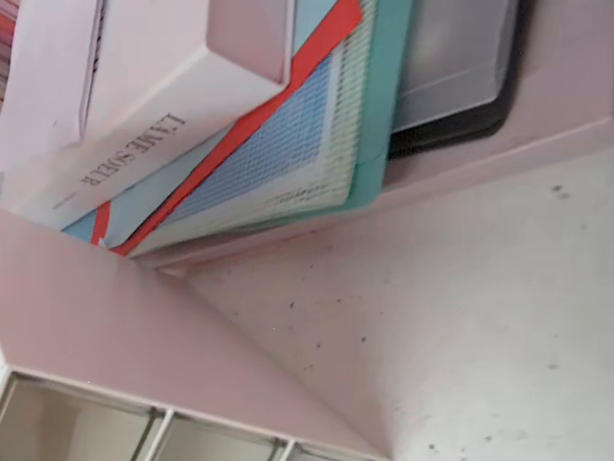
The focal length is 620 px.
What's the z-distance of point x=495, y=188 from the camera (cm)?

Around 24.2 centimeters.

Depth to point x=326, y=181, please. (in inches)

Around 9.4 inches.

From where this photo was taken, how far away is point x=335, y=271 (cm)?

Around 27.6 centimeters.

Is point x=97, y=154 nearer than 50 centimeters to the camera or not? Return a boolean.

True

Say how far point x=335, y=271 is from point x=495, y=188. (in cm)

Around 6.8 centimeters.

